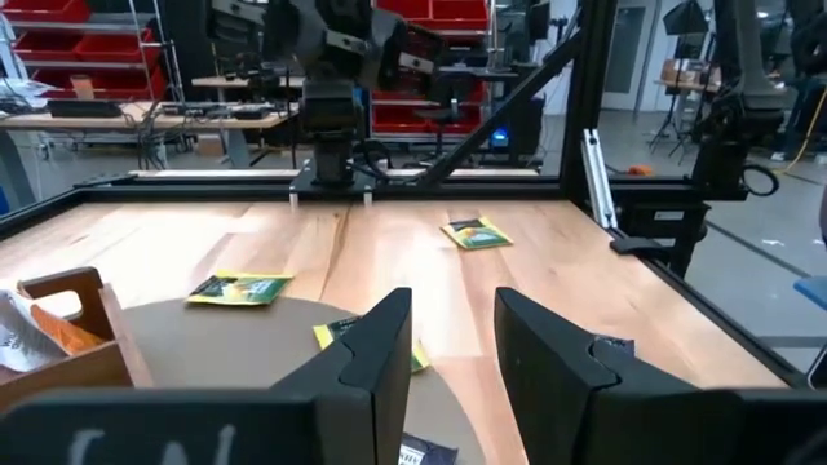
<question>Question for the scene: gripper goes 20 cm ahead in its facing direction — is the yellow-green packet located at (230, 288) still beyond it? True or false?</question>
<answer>True.</answer>
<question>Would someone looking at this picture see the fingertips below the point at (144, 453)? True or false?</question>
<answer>False.</answer>
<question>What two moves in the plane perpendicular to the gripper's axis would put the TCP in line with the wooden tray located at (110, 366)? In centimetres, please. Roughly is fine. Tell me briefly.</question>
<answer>Shift 18 cm left and 9 cm down.</answer>
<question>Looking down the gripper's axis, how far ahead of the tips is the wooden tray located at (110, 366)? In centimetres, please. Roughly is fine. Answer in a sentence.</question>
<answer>Depth-wise, along the approach, the wooden tray located at (110, 366) lies in front of the fingers by 9 cm.</answer>
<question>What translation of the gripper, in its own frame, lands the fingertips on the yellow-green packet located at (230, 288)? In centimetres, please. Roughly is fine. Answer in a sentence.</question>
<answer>It's 18 cm left, 12 cm down and 24 cm forward in the gripper's frame.</answer>
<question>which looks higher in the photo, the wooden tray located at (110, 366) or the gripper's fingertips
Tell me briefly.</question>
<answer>In the photo, the gripper's fingertips appear higher than the wooden tray located at (110, 366).</answer>
